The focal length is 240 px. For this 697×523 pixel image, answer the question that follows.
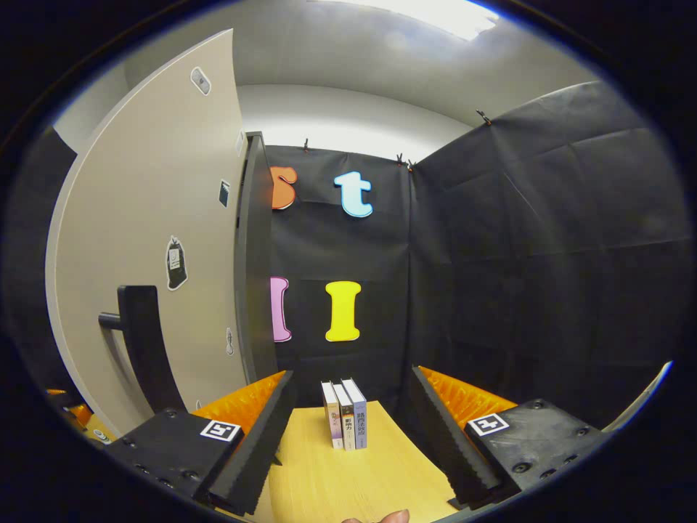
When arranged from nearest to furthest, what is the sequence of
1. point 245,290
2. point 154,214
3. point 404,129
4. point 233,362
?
point 154,214 < point 233,362 < point 245,290 < point 404,129

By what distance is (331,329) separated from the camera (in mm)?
1044

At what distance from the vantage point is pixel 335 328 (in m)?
1.051

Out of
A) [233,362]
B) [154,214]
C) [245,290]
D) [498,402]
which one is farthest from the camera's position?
[245,290]

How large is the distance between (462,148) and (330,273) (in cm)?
90.3

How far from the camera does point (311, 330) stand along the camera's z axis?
101.7cm

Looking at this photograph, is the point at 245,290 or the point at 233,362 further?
the point at 245,290

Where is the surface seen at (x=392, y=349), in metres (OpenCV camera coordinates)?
(0.228, 0.518, 1.111)

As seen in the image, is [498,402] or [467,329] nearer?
[498,402]

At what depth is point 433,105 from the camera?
1549 mm

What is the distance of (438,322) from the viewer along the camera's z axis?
96.5cm

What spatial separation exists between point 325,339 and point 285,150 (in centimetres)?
111.2

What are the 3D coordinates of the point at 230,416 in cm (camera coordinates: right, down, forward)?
(-5.5, 8.1, 7.4)

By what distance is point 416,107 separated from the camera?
1.563m

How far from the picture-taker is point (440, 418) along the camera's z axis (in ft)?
0.242

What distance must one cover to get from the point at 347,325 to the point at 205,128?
3.386ft

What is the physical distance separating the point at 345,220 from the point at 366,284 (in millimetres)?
371

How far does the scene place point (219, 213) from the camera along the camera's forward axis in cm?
31.3

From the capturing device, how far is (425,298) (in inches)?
41.95

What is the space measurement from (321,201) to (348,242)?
0.267 m

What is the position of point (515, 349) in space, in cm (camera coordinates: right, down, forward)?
(53.2, 31.2, 54.9)

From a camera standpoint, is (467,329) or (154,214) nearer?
(154,214)

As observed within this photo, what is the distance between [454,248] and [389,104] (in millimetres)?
1510
